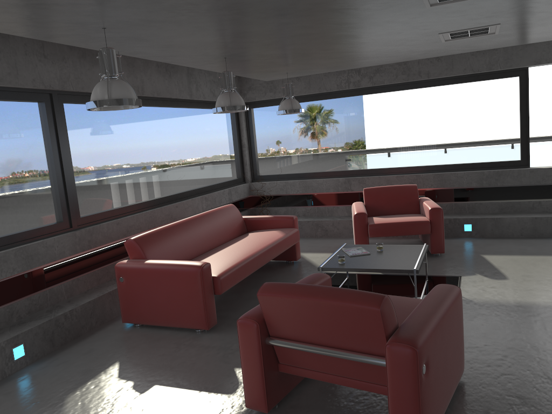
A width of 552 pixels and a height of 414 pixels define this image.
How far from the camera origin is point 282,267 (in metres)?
6.55

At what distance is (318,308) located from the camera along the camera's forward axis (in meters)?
2.70

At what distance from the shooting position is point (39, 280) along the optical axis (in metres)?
4.68

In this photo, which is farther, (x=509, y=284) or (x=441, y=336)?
(x=509, y=284)

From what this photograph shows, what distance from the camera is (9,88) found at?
452cm

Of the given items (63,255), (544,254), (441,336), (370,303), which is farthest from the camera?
(544,254)

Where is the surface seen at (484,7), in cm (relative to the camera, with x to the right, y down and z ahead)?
(166, -159, 382)

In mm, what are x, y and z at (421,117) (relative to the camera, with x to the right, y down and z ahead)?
(2383, -1458, 7813)

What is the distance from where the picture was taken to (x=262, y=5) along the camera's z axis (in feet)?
10.5

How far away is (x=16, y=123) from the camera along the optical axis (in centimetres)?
467

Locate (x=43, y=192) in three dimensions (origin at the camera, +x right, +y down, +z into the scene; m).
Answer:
(-2.40, -0.15, 4.93)

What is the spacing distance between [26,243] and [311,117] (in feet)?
17.4

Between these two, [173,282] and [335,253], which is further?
[335,253]

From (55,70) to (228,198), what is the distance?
12.6 feet

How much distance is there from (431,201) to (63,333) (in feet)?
16.1

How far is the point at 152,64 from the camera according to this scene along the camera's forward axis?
6.40m

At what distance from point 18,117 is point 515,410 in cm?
484

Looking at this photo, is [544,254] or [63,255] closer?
[63,255]

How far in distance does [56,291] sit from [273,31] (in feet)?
10.9

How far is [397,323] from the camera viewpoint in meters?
2.69

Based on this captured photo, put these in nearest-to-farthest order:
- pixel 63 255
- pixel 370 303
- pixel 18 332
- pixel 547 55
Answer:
1. pixel 370 303
2. pixel 18 332
3. pixel 63 255
4. pixel 547 55

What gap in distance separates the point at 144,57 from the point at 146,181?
7.19ft

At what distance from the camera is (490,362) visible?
350cm
